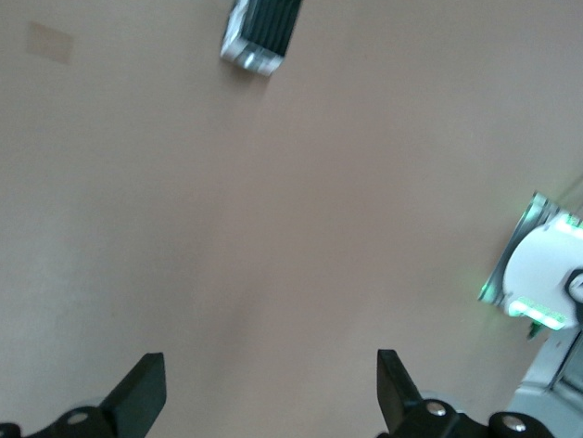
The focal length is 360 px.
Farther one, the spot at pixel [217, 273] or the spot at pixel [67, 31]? the spot at pixel [217, 273]
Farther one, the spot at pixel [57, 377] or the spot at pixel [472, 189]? the spot at pixel [472, 189]
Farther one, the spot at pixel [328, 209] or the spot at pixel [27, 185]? the spot at pixel [328, 209]
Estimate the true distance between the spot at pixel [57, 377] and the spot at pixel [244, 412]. about 0.225 m
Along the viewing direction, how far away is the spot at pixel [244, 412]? about 0.468 m
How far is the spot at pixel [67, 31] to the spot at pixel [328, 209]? about 0.297 m
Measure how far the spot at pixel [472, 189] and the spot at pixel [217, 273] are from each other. about 0.375 m
